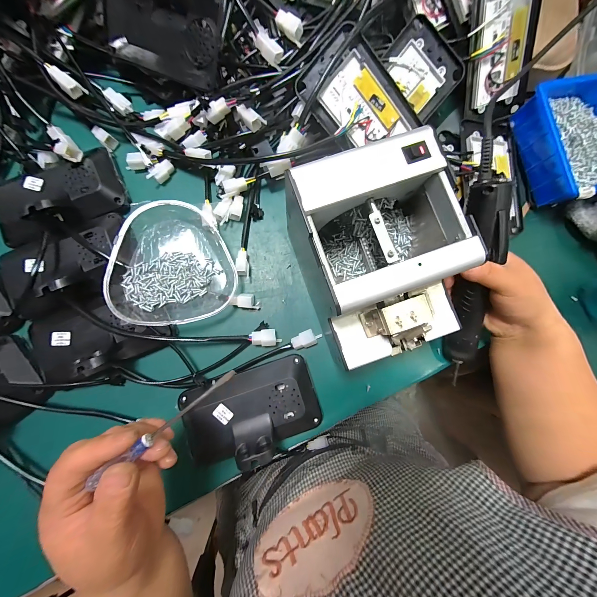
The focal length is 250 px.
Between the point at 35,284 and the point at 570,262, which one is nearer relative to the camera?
the point at 35,284

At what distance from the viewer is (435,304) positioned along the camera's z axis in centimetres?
25.2

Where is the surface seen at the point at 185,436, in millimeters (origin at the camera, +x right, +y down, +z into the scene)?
(-136, 166, 301)

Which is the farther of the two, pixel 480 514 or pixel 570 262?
pixel 570 262

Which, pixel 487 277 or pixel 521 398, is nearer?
pixel 487 277

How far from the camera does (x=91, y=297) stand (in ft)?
1.001

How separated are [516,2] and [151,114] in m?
0.468

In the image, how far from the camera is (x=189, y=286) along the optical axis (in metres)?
0.311

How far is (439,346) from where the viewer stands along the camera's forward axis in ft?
1.067

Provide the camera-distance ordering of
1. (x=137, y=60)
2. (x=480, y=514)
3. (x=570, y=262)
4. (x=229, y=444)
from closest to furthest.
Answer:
(x=480, y=514)
(x=229, y=444)
(x=137, y=60)
(x=570, y=262)

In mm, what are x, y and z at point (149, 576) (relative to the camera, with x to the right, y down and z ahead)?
(-119, 223, 201)

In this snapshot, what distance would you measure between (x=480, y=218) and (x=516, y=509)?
255mm

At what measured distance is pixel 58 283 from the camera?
277 millimetres

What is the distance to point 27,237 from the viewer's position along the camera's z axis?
0.328 m

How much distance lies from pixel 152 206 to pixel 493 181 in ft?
1.228

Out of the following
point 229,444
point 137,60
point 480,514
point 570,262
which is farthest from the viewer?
point 570,262

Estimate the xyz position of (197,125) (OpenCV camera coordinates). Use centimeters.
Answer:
(-13.5, -23.1, 33.4)

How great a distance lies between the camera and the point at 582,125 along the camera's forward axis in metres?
0.318

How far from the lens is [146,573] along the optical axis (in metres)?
0.198

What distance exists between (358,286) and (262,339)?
6.27 inches

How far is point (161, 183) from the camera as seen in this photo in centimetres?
34.2

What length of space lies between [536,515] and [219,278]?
0.364m

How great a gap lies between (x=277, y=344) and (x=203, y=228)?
17.8cm
